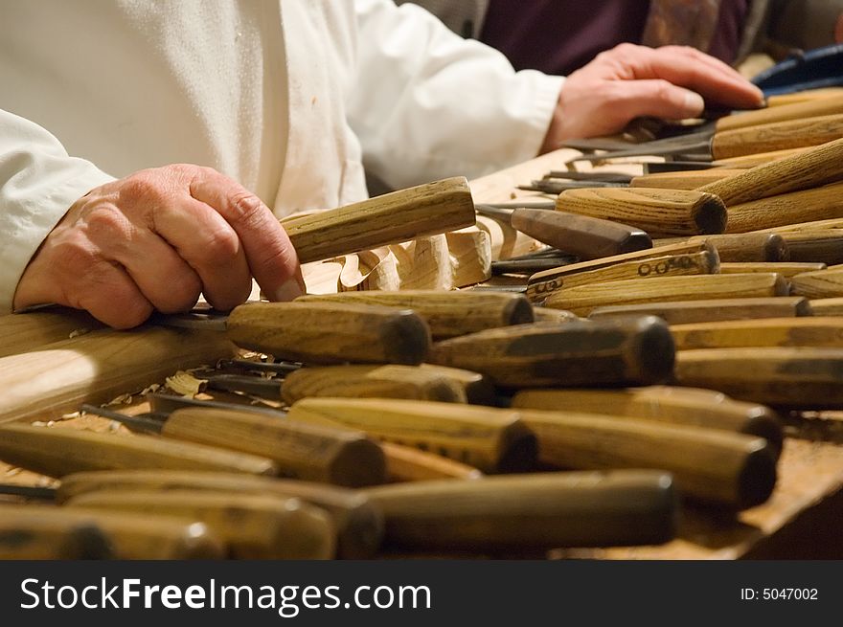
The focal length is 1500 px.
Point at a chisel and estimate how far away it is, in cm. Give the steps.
Location: (322, 496)
Edge pixels: (66, 476), (382, 519)
Size in the image = sqrt((382 - 66)^2 + (519 - 476)^2) = 319 px
Real size: about 12.5 cm
Distance = focal length * real size / size in the image = 1500 * 12.5 / 319 = 58.8 cm
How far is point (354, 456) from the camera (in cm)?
60.7
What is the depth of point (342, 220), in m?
0.844
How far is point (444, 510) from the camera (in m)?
0.585
